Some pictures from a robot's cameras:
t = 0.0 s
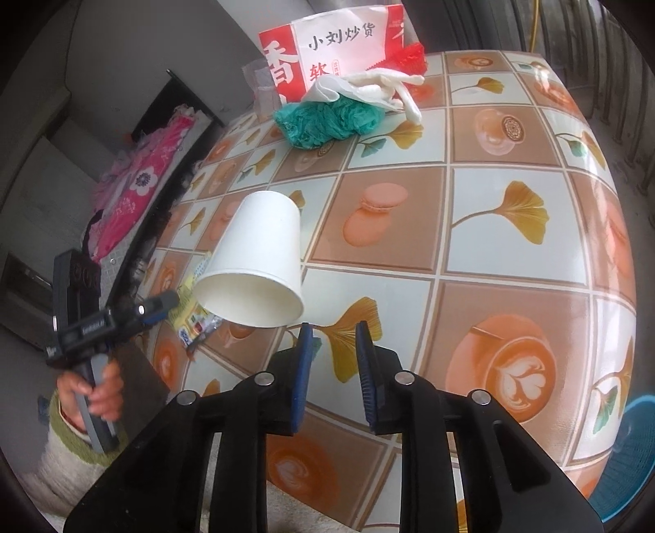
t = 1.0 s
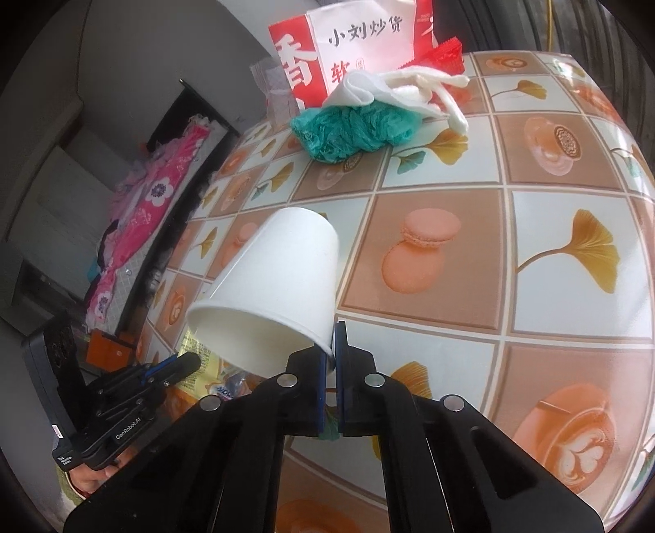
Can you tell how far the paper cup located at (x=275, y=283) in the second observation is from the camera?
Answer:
4.3 inches
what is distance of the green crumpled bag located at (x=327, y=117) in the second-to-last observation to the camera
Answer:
9.2 inches
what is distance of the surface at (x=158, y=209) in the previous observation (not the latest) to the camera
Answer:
65.4 inches
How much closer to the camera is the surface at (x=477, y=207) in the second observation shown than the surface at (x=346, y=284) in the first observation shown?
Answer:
1.2 inches
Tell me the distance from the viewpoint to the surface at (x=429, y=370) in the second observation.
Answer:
4.3 inches
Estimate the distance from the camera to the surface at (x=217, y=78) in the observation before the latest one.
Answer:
55.4 inches
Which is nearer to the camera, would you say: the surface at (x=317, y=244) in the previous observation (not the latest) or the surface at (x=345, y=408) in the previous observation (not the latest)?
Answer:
the surface at (x=345, y=408) in the previous observation (not the latest)
